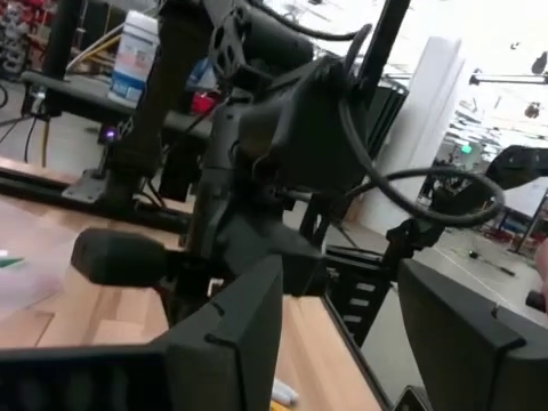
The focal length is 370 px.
Can you estimate how far the surface at (441, 55) is from the surface at (42, 88)? 352.3 cm
From the camera, how far is the surface at (90, 248)? 21.2 cm
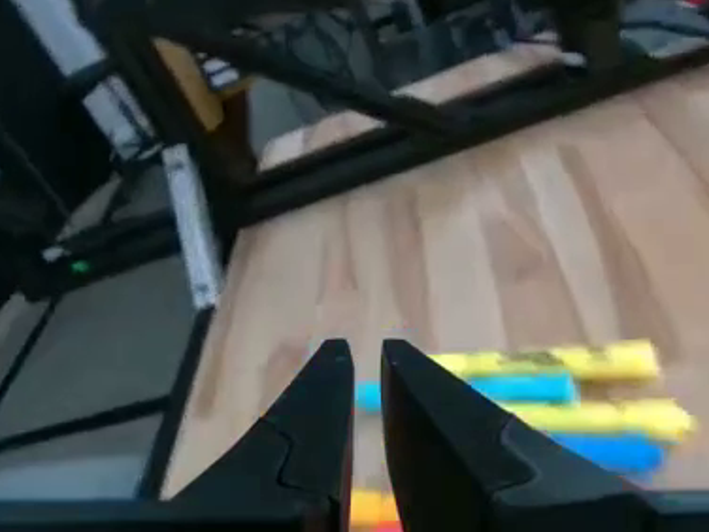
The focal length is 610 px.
Can you estimate how far the surface at (447, 253) is from the surface at (478, 240)? 2.4 cm
From the camera, how far is the surface at (478, 240)? 45.5 cm
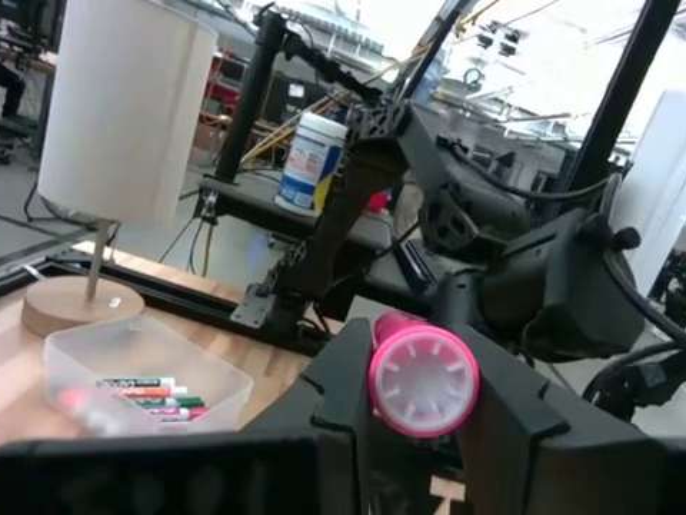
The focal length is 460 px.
Can you estimate how far the surface at (186, 73) is from the surface at (73, 491)? 56.4 cm
From the camera, how far is the surface at (73, 491)? 3.8 cm
